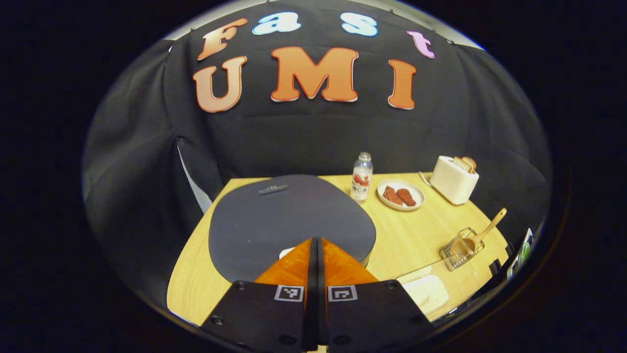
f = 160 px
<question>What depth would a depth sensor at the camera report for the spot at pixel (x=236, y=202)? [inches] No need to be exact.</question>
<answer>9 inches</answer>
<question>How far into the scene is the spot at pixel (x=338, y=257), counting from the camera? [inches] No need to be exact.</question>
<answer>4 inches</answer>
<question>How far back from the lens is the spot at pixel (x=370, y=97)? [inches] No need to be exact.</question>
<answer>23 inches</answer>
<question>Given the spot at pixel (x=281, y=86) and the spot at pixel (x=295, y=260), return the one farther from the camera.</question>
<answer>the spot at pixel (x=281, y=86)</answer>
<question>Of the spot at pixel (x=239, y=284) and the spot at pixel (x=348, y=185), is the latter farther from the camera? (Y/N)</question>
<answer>Y</answer>
